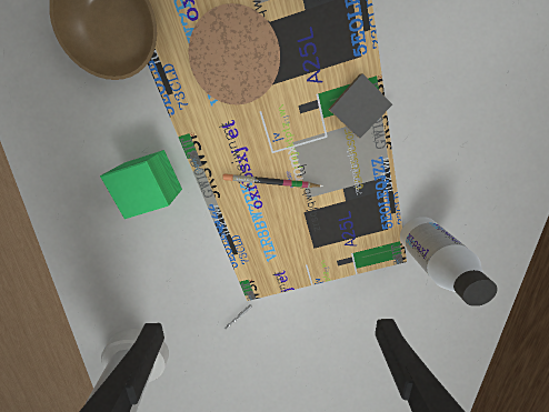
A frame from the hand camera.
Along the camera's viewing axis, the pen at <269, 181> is 29.7 cm out.
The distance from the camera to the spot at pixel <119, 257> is 34.3 cm.
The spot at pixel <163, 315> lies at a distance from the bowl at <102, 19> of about 36.1 cm.
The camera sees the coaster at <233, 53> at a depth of 24.4 cm.
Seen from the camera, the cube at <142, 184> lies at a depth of 25.2 cm.
